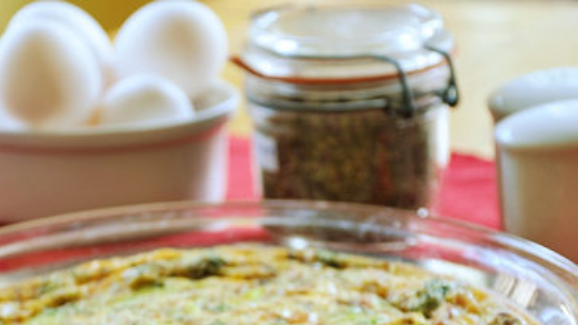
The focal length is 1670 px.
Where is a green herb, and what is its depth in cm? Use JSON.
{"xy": [346, 152], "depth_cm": 74.2}
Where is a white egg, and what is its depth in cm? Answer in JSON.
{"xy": [46, 75], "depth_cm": 76.0}
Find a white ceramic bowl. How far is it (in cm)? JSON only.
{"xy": [84, 165], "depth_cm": 77.5}
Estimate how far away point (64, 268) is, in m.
0.707
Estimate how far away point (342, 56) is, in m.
0.732
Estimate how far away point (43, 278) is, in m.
0.689
